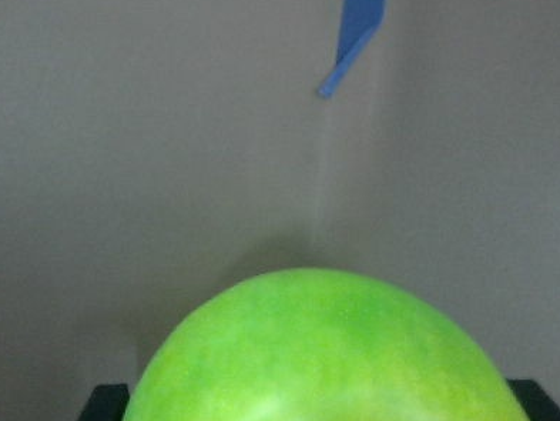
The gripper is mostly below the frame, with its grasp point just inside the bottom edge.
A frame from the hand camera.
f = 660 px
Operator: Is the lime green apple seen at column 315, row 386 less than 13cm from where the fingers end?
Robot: Yep.
